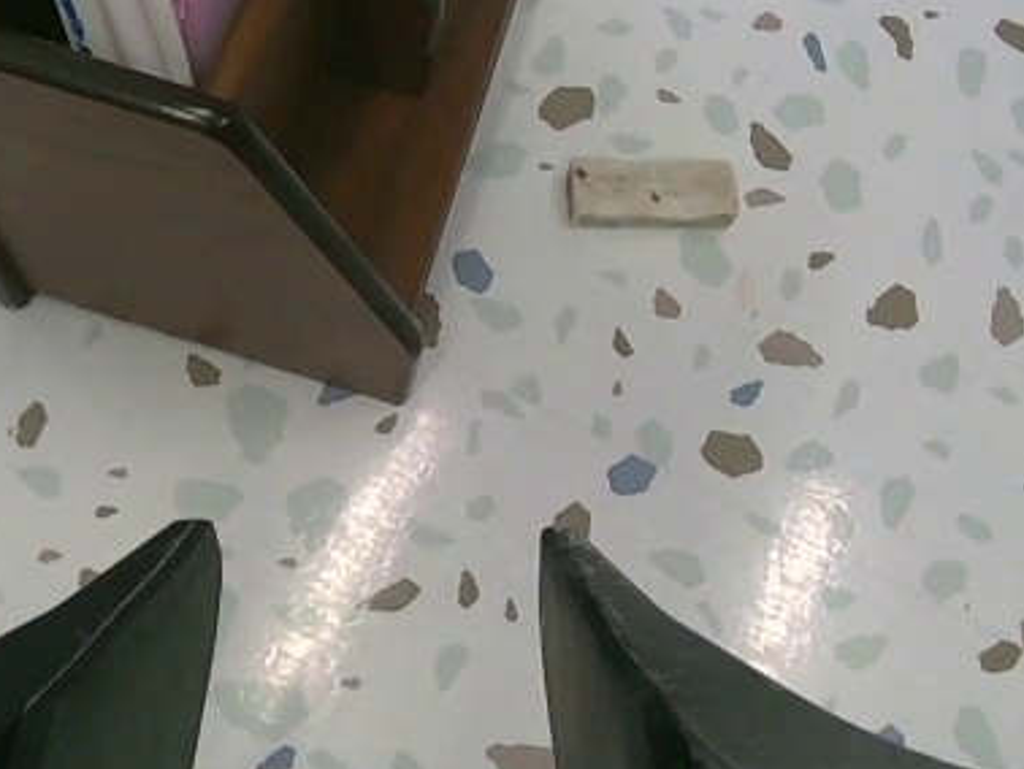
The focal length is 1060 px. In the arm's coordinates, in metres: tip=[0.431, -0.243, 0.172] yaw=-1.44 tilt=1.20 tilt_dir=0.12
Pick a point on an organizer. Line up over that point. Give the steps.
Organizer: at (258, 215)
Spot straight below the gripper: (380, 658)
Offset right in the picture ≈ -0.028 m
Offset up in the picture ≈ 0.081 m
Picture right, in the arm's axes = (cos(yaw), sin(yaw)) = (cos(-1.44), sin(-1.44)) = (0.130, -0.991)
Picture up, in the arm's axes = (-sin(yaw), cos(yaw)) = (0.991, 0.130)
Move = offset right · picture right + offset up · picture up = -0.028 · (0.130, -0.991) + 0.081 · (0.991, 0.130) = (0.077, 0.038) m
Target = tip + move = (0.431, -0.243) + (0.077, 0.038) = (0.508, -0.205) m
Distance to move = √(0.077² + 0.038²) = 0.086 m
Lined up to begin with (within 0.02 m)? 0.086 ≥ 0.02, so no
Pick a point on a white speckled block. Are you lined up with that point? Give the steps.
White speckled block: at (692, 190)
Spot straight below the gripper: (380, 658)
Offset right in the picture ≈ 0.098 m
Offset up in the picture ≈ 0.145 m
Picture right, in the arm's axes = (cos(yaw), sin(yaw)) = (cos(-1.44), sin(-1.44)) = (0.130, -0.991)
Picture up, in the arm's axes = (-sin(yaw), cos(yaw)) = (0.991, 0.130)
Move = offset right · picture right + offset up · picture up = 0.098 · (0.130, -0.991) + 0.145 · (0.991, 0.130) = (0.156, -0.078) m
Target = tip + move = (0.431, -0.243) + (0.156, -0.078) = (0.587, -0.321) m
Distance to move = √(0.156² + (-0.078)²) = 0.174 m
Lined up (within 0.02 m)? 0.174 ≥ 0.02, so no
